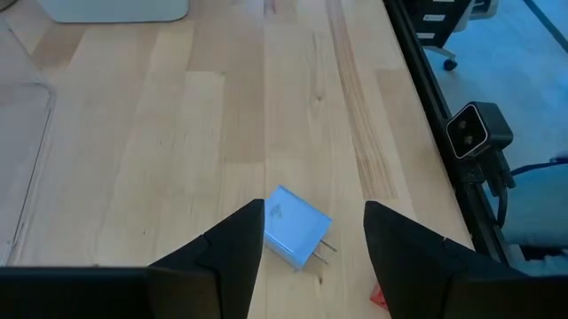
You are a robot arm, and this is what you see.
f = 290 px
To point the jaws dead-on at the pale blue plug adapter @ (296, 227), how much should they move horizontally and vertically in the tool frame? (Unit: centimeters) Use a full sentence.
The offset is 0.2 centimetres to the left and 7.2 centimetres down.
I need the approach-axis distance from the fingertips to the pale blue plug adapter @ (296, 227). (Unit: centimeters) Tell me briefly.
Estimated 10.2 centimetres.
